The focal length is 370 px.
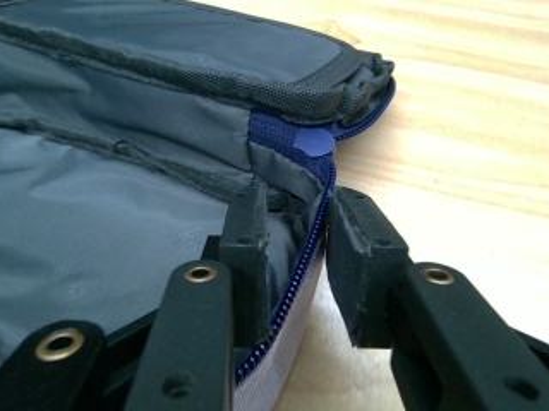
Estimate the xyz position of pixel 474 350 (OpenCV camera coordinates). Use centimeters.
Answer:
(2.8, 2.1, 5.3)

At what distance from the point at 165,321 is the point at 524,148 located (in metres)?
0.173

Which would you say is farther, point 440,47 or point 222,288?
point 440,47

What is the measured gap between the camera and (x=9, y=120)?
169 millimetres

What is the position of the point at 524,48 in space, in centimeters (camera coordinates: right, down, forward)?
(13.6, -8.6, 20.4)

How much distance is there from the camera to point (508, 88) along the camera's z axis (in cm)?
18.8

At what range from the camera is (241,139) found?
12.6 cm

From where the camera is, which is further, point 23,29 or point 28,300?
point 23,29

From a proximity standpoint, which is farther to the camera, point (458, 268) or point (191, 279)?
point (458, 268)

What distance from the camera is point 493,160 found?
16.3 cm

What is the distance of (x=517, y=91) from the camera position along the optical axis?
0.186 m

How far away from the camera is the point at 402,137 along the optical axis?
172 mm

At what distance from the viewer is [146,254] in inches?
5.06

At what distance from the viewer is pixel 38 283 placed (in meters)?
0.120

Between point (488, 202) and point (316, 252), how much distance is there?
97mm

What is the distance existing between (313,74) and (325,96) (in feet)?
0.048

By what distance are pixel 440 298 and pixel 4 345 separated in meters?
0.115
